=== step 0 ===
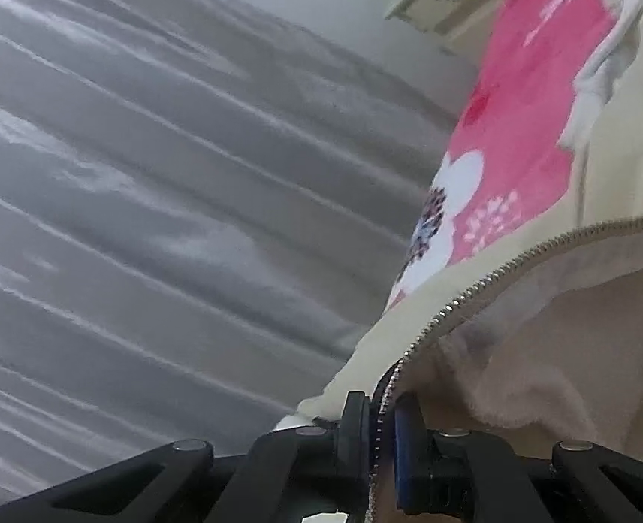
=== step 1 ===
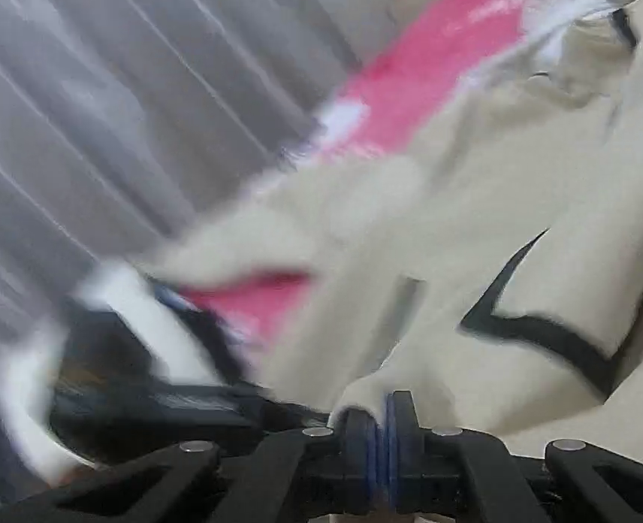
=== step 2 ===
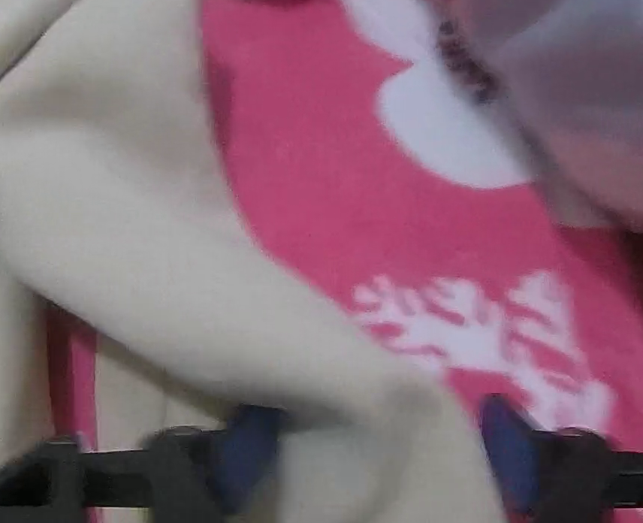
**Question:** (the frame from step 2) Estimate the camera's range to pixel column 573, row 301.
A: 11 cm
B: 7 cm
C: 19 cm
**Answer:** C

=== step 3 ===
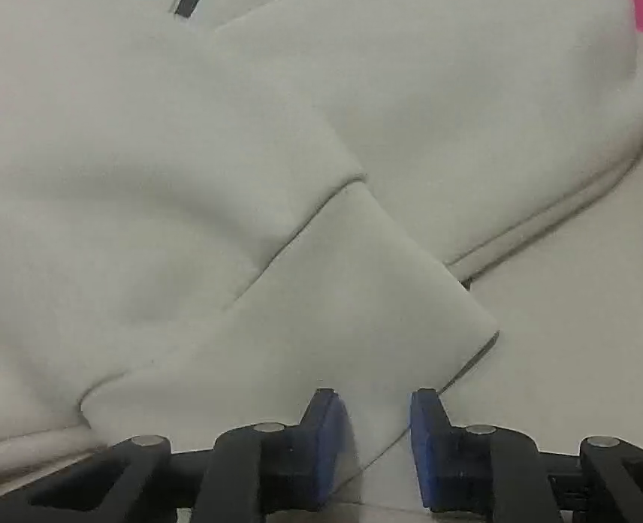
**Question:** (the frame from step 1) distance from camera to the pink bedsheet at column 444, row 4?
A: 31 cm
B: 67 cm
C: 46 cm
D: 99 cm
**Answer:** B

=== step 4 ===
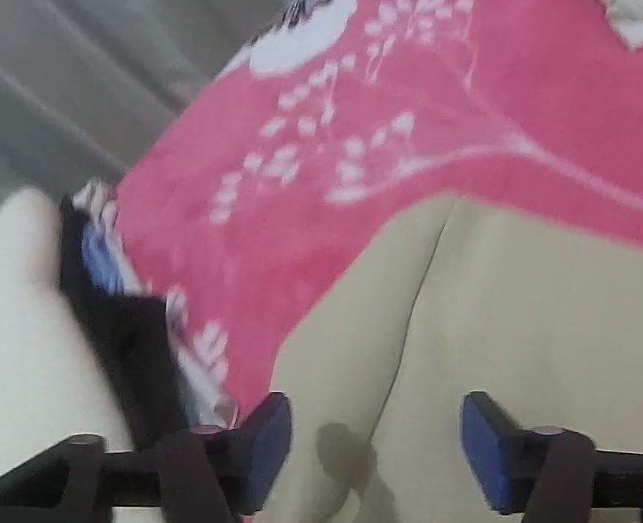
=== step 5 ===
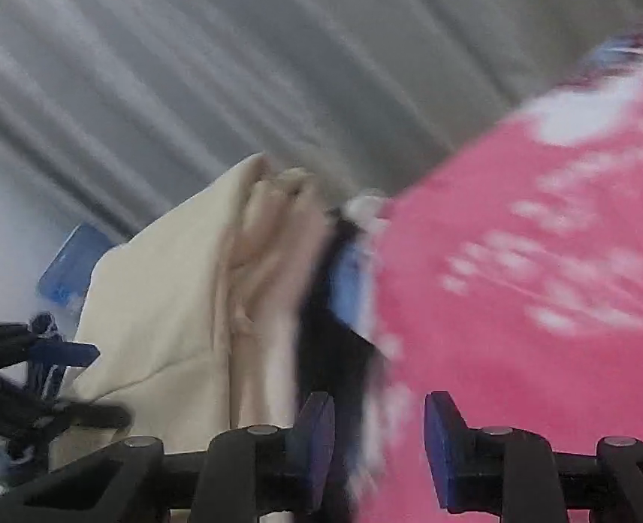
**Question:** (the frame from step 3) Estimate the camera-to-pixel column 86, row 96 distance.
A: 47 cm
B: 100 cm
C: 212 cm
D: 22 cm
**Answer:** D

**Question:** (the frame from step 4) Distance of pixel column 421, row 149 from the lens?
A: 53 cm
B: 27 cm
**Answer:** B

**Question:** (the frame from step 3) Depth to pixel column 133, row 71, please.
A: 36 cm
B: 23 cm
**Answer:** B

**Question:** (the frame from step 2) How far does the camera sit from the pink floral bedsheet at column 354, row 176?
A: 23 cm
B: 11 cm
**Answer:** A

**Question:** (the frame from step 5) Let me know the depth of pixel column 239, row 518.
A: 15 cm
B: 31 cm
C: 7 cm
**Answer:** C

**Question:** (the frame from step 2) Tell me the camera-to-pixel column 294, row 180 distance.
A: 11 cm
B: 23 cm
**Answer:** B

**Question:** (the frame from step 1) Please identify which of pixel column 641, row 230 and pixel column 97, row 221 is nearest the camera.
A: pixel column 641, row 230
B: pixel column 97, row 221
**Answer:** A

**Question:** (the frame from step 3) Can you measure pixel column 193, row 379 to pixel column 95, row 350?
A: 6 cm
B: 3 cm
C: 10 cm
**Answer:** B

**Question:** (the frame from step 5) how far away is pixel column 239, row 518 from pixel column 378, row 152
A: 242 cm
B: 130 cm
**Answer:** B

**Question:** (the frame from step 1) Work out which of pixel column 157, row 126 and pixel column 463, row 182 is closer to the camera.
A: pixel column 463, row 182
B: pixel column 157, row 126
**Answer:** A

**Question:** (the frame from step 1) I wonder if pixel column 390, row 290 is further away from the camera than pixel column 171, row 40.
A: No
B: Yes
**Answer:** A

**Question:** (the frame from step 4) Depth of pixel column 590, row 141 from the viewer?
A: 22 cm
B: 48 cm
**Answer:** A

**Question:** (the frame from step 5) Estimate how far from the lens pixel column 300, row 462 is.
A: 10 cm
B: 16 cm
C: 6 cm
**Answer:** A

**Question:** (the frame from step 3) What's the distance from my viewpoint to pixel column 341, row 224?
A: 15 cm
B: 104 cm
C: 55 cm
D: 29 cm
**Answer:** A

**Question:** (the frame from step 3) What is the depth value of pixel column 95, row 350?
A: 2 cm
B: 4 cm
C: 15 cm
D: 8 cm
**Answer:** C

